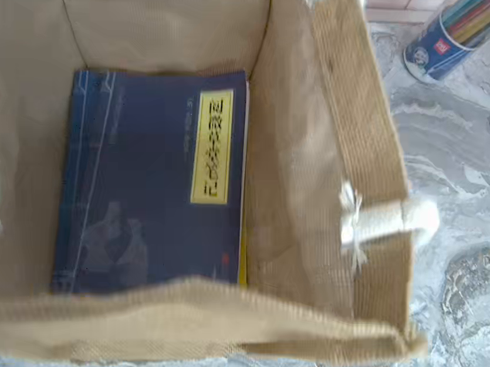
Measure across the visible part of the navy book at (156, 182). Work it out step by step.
Actual size ≈ 14.3 cm
Edges: (64, 178), (242, 187)
Size in pixels = sqrt((242 - 64)^2 + (187 - 178)^2) = 178 px
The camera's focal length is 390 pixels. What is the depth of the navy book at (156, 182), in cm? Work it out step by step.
Depth = focal length * actual size / size in pixels = 390 * 14.3 / 178 = 31.3 cm
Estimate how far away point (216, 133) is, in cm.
34.6
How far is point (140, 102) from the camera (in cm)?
35.0
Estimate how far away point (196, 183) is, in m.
0.333
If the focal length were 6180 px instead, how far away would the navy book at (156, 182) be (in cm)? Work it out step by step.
Depth = focal length * actual size / size in pixels = 6180 * 14.3 / 178 = 496.5 cm
